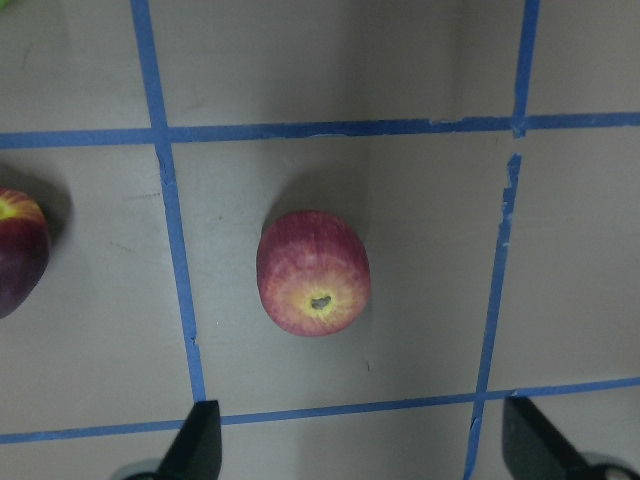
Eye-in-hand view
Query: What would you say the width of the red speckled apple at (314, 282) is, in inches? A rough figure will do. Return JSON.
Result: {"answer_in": 3}
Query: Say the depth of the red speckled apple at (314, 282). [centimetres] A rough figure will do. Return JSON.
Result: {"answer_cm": 26}
